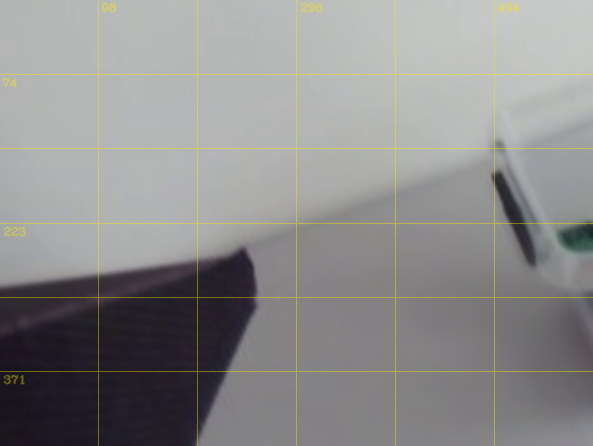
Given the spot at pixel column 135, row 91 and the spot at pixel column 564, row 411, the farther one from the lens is the spot at pixel column 135, row 91.
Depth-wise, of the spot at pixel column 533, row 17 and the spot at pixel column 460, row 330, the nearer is the spot at pixel column 460, row 330.
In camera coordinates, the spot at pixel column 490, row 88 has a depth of sixty-seven centimetres.
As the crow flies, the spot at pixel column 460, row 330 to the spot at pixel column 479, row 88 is thirty centimetres.
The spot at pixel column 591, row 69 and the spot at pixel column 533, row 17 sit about ten centimetres from each other.
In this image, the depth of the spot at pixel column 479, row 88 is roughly sixty-seven centimetres.
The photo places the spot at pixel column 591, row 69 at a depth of sixty-five centimetres.
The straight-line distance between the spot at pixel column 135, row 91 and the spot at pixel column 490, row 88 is forty-one centimetres.
